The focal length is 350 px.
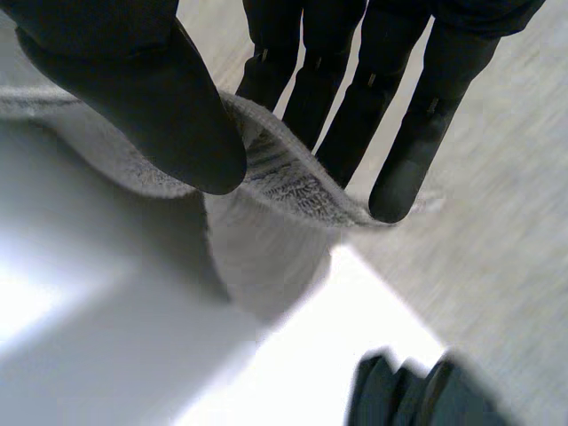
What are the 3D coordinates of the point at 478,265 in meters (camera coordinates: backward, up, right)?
(-0.537, -0.086, 0.306)

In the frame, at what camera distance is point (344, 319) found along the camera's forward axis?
39.4cm

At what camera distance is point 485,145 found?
0.492m

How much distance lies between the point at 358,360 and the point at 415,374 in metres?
0.054

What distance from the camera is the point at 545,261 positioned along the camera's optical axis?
505 millimetres

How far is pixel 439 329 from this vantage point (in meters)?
0.583

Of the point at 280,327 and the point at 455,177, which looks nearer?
the point at 280,327

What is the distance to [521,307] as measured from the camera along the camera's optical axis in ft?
1.749

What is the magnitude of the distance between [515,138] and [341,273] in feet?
0.999

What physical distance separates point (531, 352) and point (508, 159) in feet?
1.024

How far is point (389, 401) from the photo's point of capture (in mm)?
301

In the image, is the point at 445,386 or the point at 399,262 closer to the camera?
the point at 445,386

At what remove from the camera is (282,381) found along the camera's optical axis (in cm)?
26.8

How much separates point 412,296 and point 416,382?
0.282 m

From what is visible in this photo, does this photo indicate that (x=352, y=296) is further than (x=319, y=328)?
Yes

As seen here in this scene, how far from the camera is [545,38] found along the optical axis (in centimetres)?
43.8

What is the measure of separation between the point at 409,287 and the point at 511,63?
35.6 cm

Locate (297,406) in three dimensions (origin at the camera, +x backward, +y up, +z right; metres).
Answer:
(-0.261, -0.147, 0.013)

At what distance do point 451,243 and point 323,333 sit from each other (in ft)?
1.001

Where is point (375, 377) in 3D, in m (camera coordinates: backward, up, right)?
(-0.308, -0.149, 0.084)

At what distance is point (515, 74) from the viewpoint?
1.506 ft
